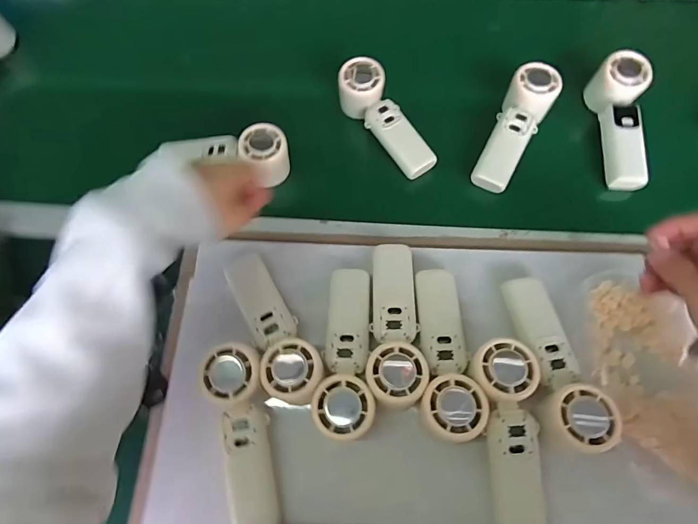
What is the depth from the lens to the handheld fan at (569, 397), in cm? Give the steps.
Edge pixels: (502, 283), (604, 452)
True span parallel to the image plane ≈ 18.9 cm
Span in the image = √((604 − 502)² + (452 − 283)²) = 197 px
Focal length ≈ 400 px
Depth = focal length × true span / span in the image = 400 × 18.9 / 197 = 38.4 cm
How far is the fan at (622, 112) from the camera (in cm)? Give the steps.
Edge pixels: (620, 49), (614, 190)
True span parallel to the image plane ≈ 17.7 cm
Span in the image = √((620 − 614)² + (190 − 49)²) = 141 px
Depth = focal length × true span / span in the image = 400 × 17.7 / 141 = 50.2 cm
